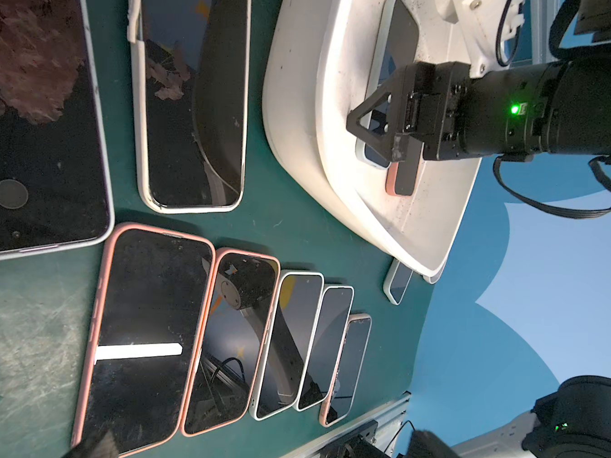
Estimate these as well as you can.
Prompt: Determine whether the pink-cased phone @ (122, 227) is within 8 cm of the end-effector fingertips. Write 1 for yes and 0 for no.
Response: 0

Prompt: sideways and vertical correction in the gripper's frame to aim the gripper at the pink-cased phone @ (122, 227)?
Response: 8.1 cm to the left; 2.6 cm up

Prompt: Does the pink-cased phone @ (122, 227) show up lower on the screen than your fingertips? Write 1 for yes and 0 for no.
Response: 0

